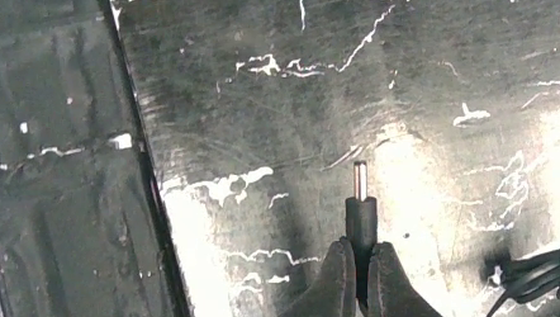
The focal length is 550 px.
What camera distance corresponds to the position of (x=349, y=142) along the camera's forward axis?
0.744 ft

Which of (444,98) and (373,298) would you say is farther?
(444,98)

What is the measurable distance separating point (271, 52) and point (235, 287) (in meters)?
0.096

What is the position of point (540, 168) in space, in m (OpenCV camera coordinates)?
(0.113, 0.004, 0.224)

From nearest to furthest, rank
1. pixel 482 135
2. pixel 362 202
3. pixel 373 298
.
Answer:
pixel 373 298
pixel 362 202
pixel 482 135

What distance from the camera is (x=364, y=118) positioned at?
0.746 ft

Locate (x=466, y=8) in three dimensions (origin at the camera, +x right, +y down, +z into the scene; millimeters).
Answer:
(80, -65, 229)

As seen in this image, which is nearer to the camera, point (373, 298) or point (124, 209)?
point (373, 298)

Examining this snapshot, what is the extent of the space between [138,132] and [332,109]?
0.079 meters

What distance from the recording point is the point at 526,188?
0.734 feet

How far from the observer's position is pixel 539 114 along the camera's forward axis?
8.87 inches

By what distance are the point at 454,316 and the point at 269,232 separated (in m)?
0.086

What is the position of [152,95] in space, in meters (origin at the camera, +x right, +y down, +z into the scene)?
(-0.049, -0.025, 0.230)

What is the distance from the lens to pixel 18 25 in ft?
0.772

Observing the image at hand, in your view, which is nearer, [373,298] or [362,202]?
[373,298]

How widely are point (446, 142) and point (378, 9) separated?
0.063 m

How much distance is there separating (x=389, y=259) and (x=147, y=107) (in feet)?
0.452

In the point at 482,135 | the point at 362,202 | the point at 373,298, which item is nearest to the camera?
the point at 373,298

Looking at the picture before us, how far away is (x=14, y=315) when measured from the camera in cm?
22.8

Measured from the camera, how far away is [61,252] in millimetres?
230

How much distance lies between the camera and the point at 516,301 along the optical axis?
8.37 inches

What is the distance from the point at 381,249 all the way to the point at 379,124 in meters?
0.103

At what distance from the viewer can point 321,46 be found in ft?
0.753
